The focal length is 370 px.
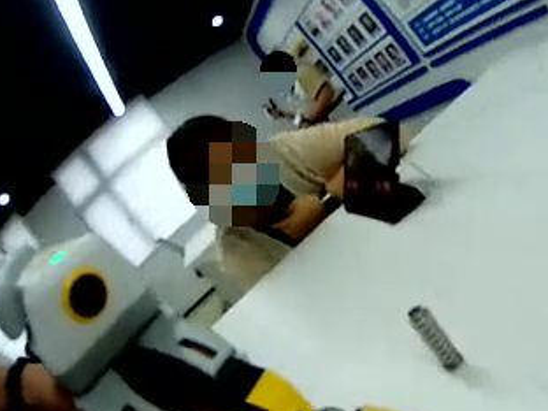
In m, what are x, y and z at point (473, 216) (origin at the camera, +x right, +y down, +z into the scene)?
(0.216, 0.010, 0.361)

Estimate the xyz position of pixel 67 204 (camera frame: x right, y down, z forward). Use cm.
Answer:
(-254.3, -6.1, 403.1)

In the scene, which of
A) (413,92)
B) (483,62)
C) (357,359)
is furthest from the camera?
(413,92)

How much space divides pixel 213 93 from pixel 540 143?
451.9 cm

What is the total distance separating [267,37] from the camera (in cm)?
420.5

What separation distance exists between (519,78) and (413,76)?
2.40 meters

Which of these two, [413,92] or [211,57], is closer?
[413,92]

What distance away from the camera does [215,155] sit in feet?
2.11

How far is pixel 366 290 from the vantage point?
402 mm

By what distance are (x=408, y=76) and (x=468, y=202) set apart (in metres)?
2.88

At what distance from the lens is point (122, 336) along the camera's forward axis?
178mm

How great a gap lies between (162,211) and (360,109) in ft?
8.40

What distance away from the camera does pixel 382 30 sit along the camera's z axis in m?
2.73

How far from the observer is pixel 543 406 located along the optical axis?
0.14 meters

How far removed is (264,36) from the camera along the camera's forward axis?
423.8cm

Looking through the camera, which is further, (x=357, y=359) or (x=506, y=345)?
(x=357, y=359)

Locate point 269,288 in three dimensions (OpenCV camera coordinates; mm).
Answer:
(-10, 149, 651)

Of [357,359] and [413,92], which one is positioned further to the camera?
[413,92]

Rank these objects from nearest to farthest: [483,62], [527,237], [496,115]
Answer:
[527,237] → [496,115] → [483,62]

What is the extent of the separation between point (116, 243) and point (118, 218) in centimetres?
29.1

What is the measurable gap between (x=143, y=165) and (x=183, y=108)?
2.850ft

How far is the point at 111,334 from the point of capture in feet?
0.56

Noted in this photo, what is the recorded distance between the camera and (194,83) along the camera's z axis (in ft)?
14.76
